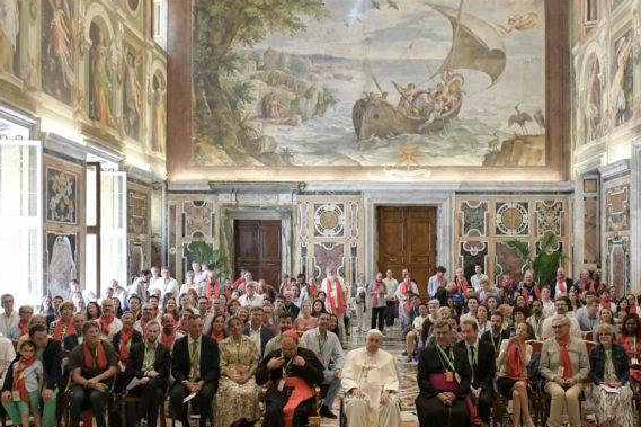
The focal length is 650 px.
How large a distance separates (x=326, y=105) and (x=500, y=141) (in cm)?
535

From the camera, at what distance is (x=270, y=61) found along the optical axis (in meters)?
19.8

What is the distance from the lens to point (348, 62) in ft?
64.5

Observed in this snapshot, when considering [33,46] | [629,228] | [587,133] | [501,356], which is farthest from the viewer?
[587,133]

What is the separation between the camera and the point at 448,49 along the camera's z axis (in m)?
19.5

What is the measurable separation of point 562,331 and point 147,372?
4.42 m

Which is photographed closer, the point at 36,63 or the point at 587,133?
the point at 36,63

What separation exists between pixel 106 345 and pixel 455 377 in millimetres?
3667

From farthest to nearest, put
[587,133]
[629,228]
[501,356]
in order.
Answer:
1. [587,133]
2. [629,228]
3. [501,356]

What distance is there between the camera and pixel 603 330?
6.49m

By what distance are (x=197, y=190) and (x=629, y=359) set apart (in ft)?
48.1

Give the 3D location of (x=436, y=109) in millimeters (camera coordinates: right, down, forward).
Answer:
(3511, -3092, 19465)

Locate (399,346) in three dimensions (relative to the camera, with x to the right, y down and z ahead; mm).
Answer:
(1645, 2755, 13212)

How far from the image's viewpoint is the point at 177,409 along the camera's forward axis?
22.3 ft

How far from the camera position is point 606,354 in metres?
6.60

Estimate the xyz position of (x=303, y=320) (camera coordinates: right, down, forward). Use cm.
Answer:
(-22, 147, 886)

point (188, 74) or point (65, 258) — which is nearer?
point (65, 258)

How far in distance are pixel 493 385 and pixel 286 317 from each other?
3.82 m

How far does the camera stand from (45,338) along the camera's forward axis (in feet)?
23.1

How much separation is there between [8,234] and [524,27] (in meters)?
15.0

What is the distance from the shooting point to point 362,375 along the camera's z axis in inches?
243

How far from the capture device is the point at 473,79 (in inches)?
764

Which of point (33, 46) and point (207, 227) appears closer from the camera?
point (33, 46)
